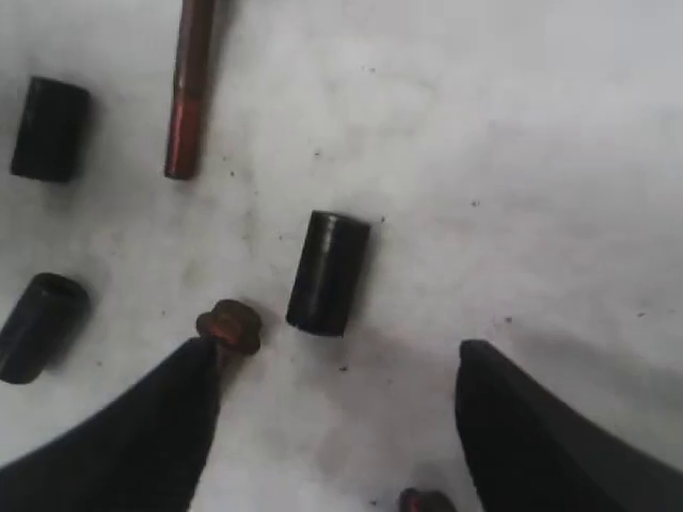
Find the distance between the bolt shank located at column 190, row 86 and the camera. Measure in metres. 0.168 metres
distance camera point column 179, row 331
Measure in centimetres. 17.4 centimetres
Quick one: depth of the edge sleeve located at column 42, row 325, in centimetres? 17.2 centimetres
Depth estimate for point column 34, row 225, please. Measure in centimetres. 19.0 centimetres
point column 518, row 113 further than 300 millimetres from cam no
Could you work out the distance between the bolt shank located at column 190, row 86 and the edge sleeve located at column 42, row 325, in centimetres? 9.1 centimetres
